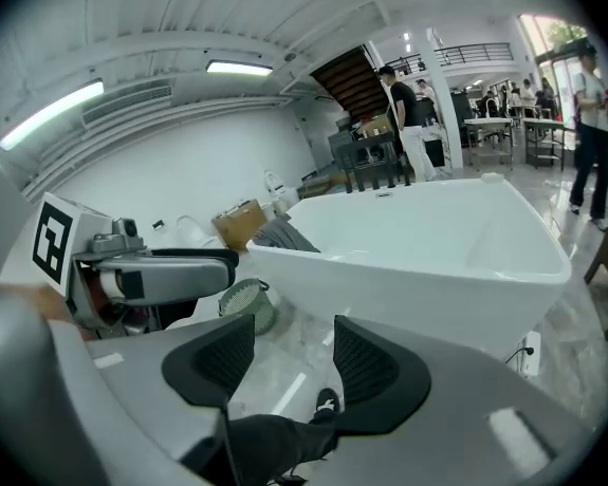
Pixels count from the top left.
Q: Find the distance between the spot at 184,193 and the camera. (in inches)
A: 83.9 inches
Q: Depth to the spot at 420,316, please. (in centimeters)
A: 44.4 centimeters
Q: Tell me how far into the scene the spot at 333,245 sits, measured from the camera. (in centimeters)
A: 129.0 centimeters
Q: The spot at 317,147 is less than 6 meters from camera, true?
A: yes
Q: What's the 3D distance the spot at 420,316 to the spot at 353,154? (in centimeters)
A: 328.5 centimeters
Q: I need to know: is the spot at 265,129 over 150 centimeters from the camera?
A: yes
